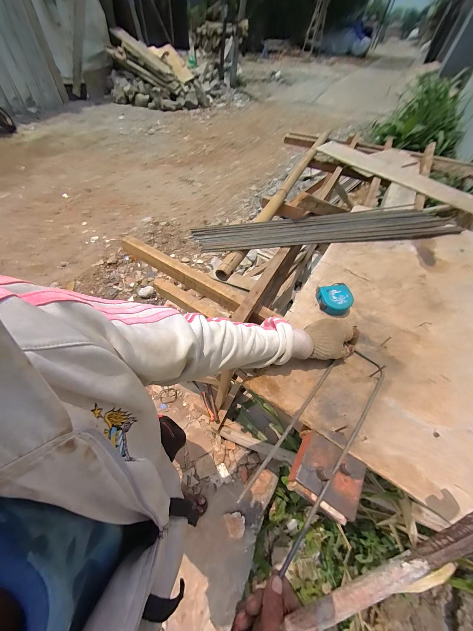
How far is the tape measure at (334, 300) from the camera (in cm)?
59.6
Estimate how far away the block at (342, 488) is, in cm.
38.5
